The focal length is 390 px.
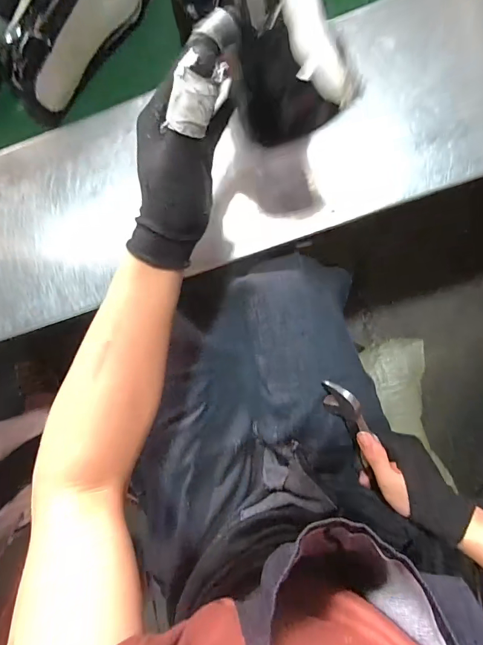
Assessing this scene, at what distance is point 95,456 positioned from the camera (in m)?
0.301

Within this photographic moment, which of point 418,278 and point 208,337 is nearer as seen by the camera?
point 208,337

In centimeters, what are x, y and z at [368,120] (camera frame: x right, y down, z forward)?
(14.4, -23.1, 43.6)

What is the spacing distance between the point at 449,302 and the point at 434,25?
87.3cm

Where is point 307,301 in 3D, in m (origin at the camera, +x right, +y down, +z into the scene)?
(0.077, -0.026, 0.451)

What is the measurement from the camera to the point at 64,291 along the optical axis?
46.8 centimetres

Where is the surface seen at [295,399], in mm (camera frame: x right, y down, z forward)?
(64, 91, 467)

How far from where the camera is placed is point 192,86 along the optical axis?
21.4cm

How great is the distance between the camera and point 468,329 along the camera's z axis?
3.757ft

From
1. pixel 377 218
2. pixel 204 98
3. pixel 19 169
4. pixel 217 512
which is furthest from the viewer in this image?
pixel 377 218

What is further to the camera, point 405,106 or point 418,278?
point 418,278

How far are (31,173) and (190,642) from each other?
496 mm

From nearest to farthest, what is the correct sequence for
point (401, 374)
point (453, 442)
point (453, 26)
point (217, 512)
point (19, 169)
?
point (453, 26) < point (19, 169) < point (217, 512) < point (401, 374) < point (453, 442)

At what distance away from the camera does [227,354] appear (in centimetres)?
50.4

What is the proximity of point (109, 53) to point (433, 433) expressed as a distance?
123.9 centimetres

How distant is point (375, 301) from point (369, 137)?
0.773 m

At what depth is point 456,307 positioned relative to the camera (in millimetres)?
1142

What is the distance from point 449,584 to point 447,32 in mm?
540

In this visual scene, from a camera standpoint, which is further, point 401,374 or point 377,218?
point 377,218

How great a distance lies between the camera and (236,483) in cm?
53.0

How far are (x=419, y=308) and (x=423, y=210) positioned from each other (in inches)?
11.11

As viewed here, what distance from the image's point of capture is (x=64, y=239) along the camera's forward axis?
18.34 inches

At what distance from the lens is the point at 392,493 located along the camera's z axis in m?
0.427
